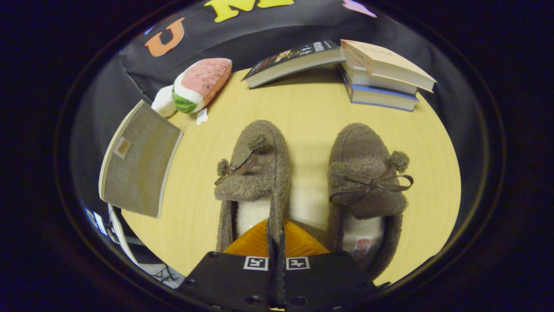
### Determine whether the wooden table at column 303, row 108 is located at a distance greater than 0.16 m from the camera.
Yes

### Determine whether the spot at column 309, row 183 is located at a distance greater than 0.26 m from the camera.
No

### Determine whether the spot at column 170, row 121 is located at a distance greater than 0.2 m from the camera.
Yes

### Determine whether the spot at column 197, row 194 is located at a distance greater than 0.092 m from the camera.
Yes

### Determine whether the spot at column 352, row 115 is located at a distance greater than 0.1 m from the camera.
Yes

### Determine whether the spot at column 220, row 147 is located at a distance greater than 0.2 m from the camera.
Yes

